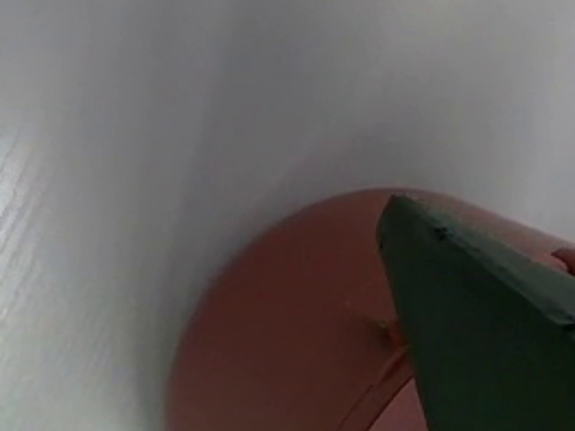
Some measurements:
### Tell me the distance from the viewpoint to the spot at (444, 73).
29.6 cm, roughly.

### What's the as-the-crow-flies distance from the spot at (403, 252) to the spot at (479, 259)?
Looks like 3.1 cm.

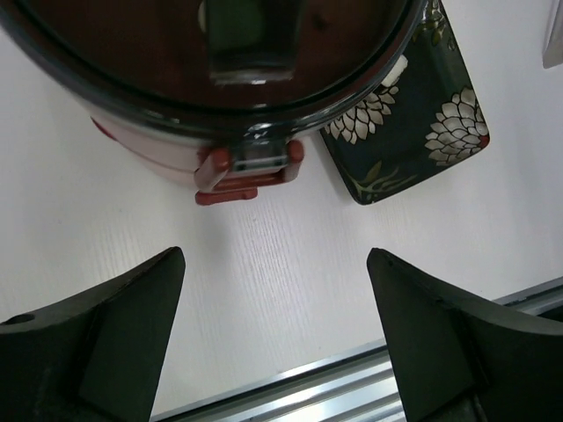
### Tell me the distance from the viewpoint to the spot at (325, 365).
36.6 cm, roughly.

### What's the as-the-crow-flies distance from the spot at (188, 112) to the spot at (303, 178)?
Looks like 27.0 cm.

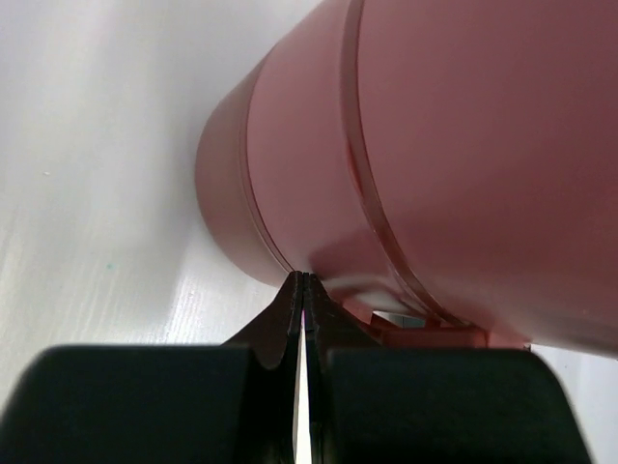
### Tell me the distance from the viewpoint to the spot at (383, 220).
9.9 cm, roughly.

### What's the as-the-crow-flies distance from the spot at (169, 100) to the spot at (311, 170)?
Looks like 15.2 cm.

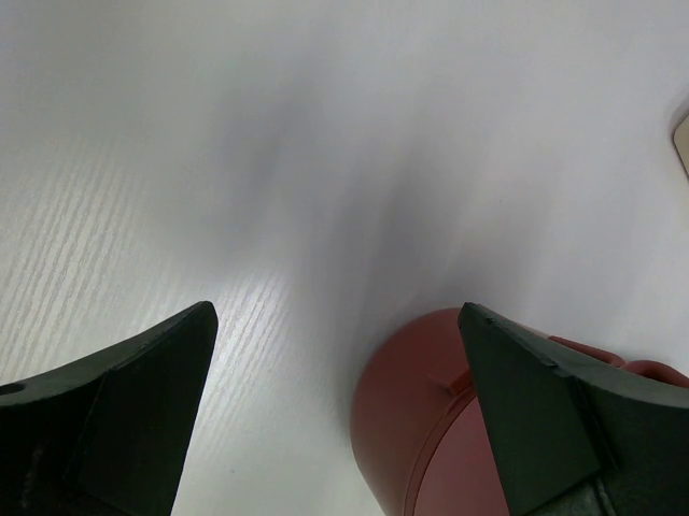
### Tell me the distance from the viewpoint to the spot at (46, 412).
6.6 cm, roughly.

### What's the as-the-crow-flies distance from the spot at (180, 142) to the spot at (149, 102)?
Looks like 2.3 cm.

